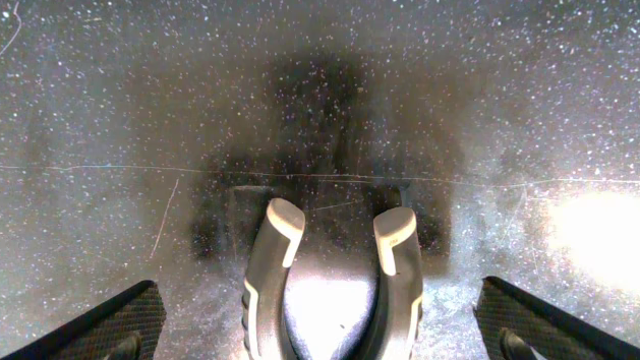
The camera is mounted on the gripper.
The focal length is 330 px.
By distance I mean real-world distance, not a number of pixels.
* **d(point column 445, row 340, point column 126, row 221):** 12.0 centimeters
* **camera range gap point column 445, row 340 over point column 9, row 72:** 2.8 centimeters
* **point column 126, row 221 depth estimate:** 10.6 centimeters
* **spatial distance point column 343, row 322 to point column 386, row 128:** 7.0 centimeters
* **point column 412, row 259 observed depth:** 9.6 centimeters
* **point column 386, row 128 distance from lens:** 10.1 centimeters
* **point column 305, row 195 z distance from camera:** 10.6 centimeters
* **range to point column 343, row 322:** 11.8 centimeters
